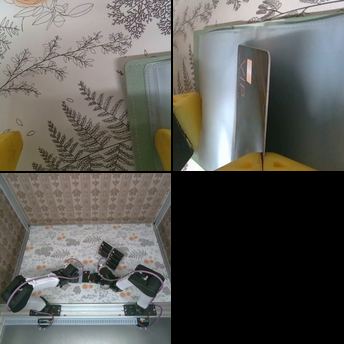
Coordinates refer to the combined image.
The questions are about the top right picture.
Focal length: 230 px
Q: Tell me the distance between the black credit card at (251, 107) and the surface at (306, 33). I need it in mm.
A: It's about 42mm.
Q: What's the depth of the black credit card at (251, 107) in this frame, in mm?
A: The depth is 109mm.
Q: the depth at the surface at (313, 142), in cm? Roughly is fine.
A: About 9cm.
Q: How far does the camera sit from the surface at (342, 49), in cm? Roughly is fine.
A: The depth is 8cm.
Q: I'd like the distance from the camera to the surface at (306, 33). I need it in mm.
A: Estimated at 92mm.
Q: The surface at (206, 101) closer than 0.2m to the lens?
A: yes
